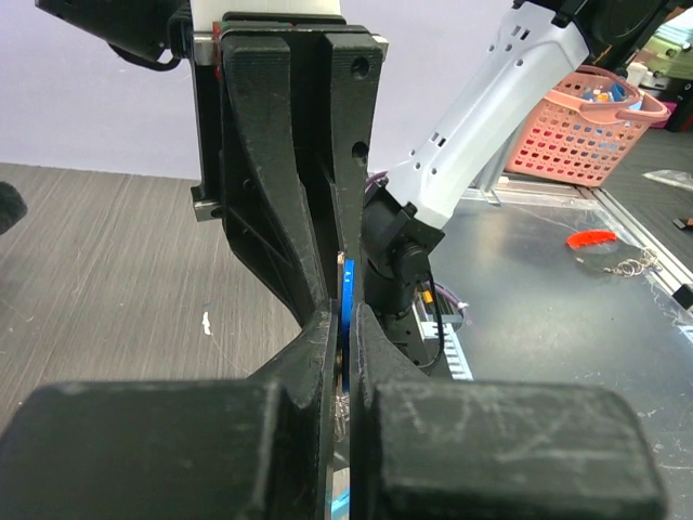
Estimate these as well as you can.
Question: how far is the surface at (125, 319) from the surface at (102, 402) in real life
[A] 75.7 cm [B] 45.6 cm [C] 125.6 cm
Answer: [B]

Question: I want to know how far the surface at (489, 213) is from the camera.
[A] 71.9 cm [B] 197.3 cm [C] 119.1 cm
Answer: [A]

Question: Where along the depth axis is the surface at (192, 219), counting from the camera?
[A] 57.5 cm [B] 31.7 cm
Answer: [A]

Question: Find the depth of the surface at (654, 345).
[A] 113.8 cm [B] 54.0 cm
Answer: [B]

Question: How much distance separates the camera from the surface at (125, 319)?
[A] 157.9 cm [B] 102.8 cm [C] 43.6 cm [D] 66.9 cm
Answer: [C]

Question: How far is the surface at (654, 345) to the surface at (218, 294)?
[A] 55.1 cm [B] 80.4 cm
Answer: [A]

Question: Find the distance between the surface at (218, 294) and the camera.
[A] 12.1 cm [B] 24.2 cm [C] 48.3 cm
Answer: [C]

